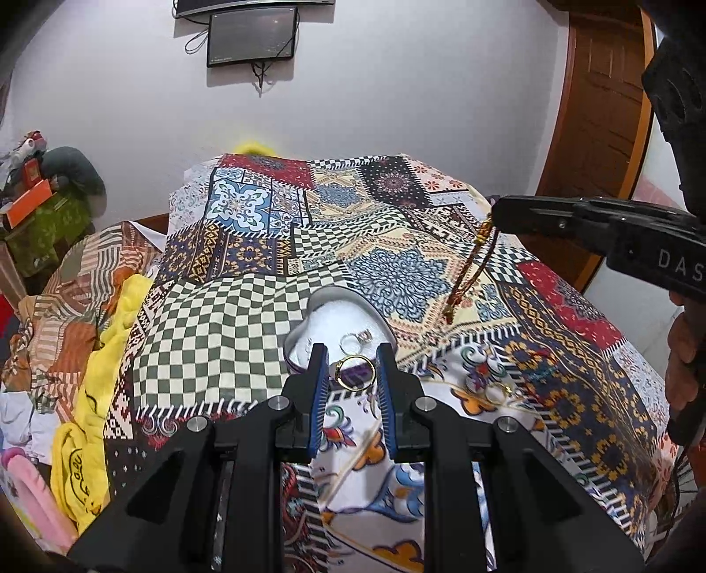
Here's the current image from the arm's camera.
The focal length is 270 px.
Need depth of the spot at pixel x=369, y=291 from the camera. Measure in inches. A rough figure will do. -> It's about 12 in away.
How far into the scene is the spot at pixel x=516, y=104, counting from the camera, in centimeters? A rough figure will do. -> Close to 129 cm.
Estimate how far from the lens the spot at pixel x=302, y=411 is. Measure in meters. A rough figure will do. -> Looks like 0.08 m.
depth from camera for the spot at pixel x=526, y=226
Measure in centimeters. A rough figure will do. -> That's 11 cm.
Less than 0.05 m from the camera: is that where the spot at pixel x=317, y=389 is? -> no
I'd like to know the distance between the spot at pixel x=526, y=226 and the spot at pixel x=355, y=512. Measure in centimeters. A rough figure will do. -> Estimated: 20 cm.
